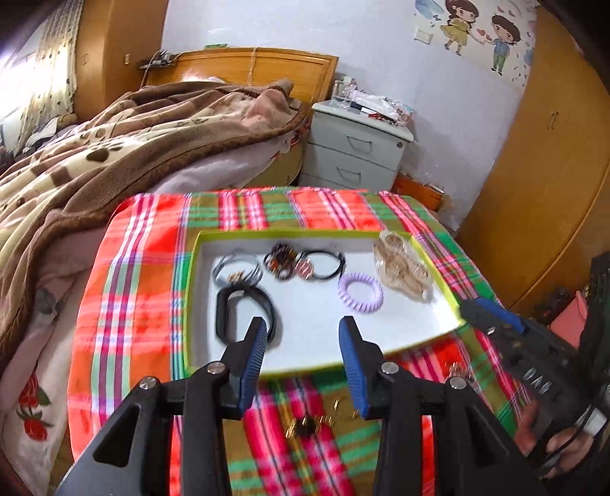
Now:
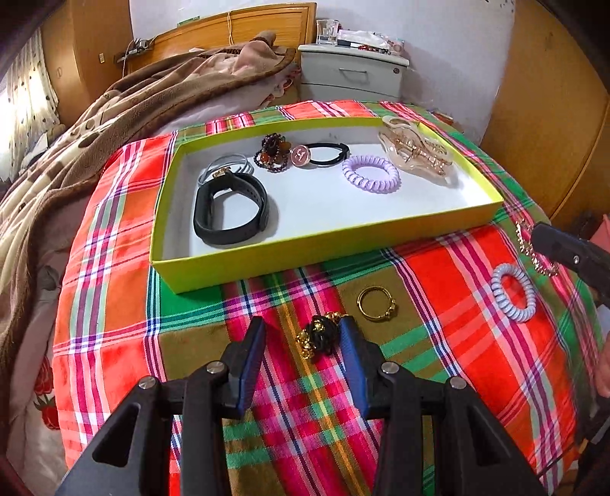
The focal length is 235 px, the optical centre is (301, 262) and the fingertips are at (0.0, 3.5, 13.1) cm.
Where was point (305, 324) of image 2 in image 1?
[297, 417]
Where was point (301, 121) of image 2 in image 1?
[308, 228]
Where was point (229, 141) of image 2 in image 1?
[243, 238]
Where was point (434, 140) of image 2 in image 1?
[420, 261]
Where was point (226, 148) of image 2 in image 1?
[239, 243]
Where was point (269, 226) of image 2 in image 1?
[275, 338]
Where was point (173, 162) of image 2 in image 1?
[189, 246]
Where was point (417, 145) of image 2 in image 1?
[404, 269]
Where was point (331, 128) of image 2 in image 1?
[333, 238]
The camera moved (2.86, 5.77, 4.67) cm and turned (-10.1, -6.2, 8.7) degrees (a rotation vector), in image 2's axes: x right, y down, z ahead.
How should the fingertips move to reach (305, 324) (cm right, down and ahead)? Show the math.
Match in image 1: (297, 417)
Lens distortion: too large to triangulate
Depth by eye ≈ 12.5 cm
Right of the camera = (x - centre x) * depth / focal length = (305 - 301) * 12.5 / 235 = 0.2 cm
Down from the camera = (y - centre y) * depth / focal length = (324 - 262) * 12.5 / 235 = 3.3 cm
Offset = (right, down, depth) - fingertips = (0.2, 3.3, 12.5) - (0.0, 3.5, 13.1) = (0.2, -0.2, -0.6) cm
Is that point where the fingertips would close? yes
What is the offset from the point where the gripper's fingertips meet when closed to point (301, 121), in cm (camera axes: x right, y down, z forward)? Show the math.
Match in image 1: (308, 228)
Lens distortion: too large to triangulate
Depth by eye ≈ 20.7 cm
Right of the camera ≈ 0.0 cm
Down from the camera ≈ -14.2 cm
Offset = (right, down, depth) - fingertips = (0.0, -14.2, 20.7) - (0.0, 3.5, 13.1) = (0.0, -17.7, 7.6) cm
Is that point where the fingertips would close? no
